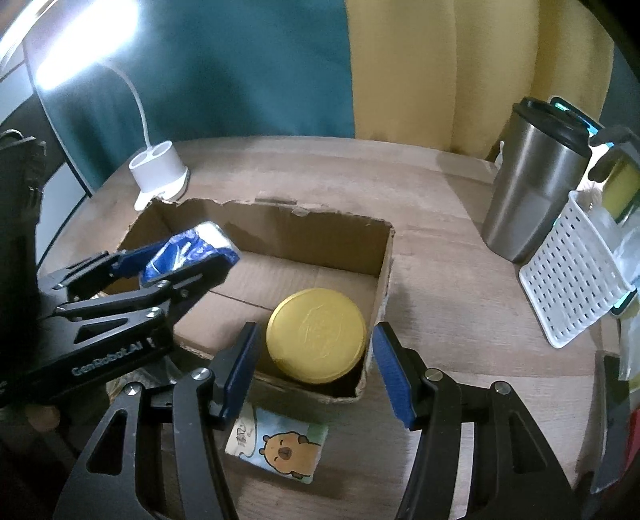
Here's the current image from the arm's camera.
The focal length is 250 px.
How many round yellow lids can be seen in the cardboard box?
There is one round yellow lid in the box.
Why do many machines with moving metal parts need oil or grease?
Oil or grease reduces friction between the parts, so they wear less and run cooler.
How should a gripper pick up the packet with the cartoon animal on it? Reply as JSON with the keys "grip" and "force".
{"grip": "pinch it across its two opposite edges", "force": "light, so the soft packet isn't crushed"}
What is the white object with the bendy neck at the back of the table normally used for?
It is a lamp, used to light up the area around it.
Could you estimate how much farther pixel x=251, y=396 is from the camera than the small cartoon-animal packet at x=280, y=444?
About 4.2cm
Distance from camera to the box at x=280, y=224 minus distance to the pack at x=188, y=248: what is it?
About 4.3cm
